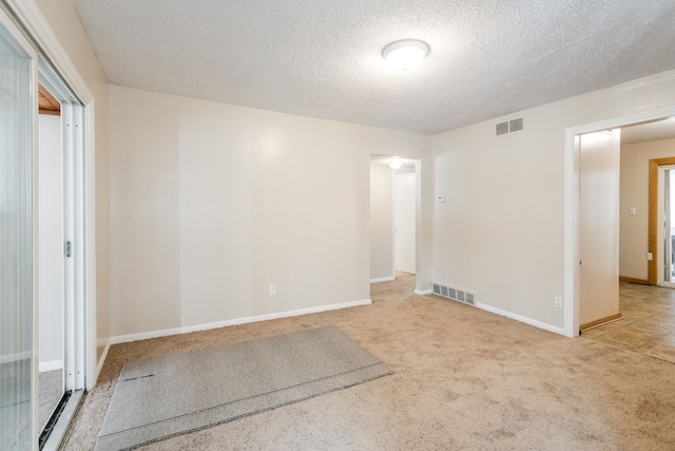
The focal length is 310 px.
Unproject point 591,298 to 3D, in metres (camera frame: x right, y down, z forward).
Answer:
(2.92, 0.84, 3.53)

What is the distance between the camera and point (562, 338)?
3.19 meters

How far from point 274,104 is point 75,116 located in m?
1.85

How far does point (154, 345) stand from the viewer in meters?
2.97

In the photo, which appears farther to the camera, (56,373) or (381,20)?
(56,373)

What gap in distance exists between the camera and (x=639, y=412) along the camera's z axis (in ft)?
6.53

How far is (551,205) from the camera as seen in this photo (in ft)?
11.3

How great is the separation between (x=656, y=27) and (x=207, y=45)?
306cm

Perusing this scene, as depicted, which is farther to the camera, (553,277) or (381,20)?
(553,277)

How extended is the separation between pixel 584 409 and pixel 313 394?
1811 mm

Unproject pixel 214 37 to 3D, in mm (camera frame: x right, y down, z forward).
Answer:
(-868, -1327, 2164)

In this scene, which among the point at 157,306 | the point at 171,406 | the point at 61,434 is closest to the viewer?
the point at 61,434

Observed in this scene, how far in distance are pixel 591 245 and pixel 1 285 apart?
15.9 feet

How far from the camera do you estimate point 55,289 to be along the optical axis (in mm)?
2521

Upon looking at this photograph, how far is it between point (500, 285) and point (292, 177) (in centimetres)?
301

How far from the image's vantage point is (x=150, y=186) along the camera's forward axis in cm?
314

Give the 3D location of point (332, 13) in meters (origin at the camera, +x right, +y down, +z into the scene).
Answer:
(-0.03, -1.31, 1.89)

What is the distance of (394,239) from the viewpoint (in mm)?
6223

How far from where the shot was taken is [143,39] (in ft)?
7.25

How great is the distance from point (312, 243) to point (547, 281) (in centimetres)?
280

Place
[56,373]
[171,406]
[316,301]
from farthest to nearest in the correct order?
1. [316,301]
2. [56,373]
3. [171,406]

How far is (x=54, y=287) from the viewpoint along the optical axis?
251 centimetres

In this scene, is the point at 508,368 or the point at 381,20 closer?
the point at 381,20
